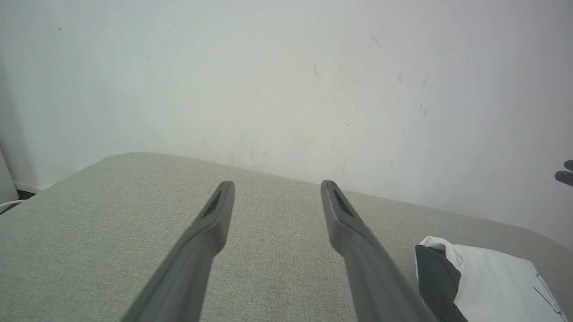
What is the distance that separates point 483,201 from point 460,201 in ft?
0.236

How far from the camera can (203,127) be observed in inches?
23.39

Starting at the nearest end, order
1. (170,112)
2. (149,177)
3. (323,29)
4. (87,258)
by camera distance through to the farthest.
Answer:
(87,258) → (149,177) → (323,29) → (170,112)

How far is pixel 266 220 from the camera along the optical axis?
1.056 ft

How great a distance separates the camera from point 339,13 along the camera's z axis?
46.4 centimetres

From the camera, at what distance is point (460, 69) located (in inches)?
19.57

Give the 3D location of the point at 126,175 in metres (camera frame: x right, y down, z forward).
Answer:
(-0.274, 0.035, 0.378)

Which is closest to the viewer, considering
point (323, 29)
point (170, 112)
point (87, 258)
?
point (87, 258)

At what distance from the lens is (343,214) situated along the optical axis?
8.1 centimetres

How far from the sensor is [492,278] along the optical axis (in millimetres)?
218

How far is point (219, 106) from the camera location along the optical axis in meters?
0.567

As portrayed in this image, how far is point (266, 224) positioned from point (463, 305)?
9.21 inches

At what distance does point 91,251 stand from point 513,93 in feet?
2.824

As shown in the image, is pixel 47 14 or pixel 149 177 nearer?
pixel 149 177

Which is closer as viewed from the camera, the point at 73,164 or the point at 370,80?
the point at 370,80

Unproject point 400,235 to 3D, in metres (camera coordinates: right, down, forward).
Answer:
(0.188, 0.130, 0.353)

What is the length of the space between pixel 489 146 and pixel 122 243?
0.815 meters

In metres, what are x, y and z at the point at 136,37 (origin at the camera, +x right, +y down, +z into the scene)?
(-0.347, -0.277, 0.506)

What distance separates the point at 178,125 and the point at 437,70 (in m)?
0.661

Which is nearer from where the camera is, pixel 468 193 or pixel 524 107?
pixel 524 107

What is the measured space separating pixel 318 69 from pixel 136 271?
19.31 inches

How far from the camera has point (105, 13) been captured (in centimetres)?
48.7

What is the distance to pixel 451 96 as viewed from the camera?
52.3 centimetres
